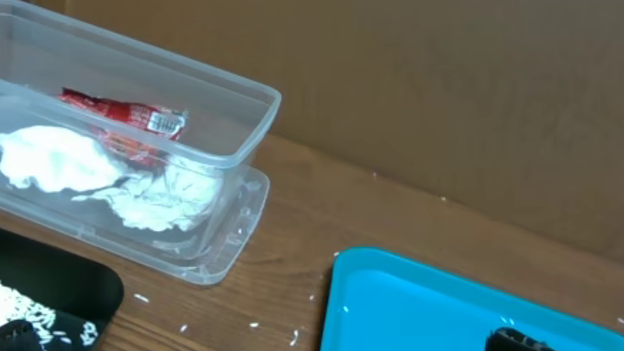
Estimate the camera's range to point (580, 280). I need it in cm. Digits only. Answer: 55.3
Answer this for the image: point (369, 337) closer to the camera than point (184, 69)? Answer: Yes.
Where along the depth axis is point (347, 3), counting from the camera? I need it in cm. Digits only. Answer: 54.5
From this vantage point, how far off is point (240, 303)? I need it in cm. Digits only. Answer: 34.1
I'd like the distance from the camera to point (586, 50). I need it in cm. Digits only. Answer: 53.1
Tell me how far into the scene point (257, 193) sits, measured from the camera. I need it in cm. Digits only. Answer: 47.4
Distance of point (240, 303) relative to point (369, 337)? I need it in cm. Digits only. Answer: 10.0
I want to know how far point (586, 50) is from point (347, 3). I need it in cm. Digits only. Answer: 26.2
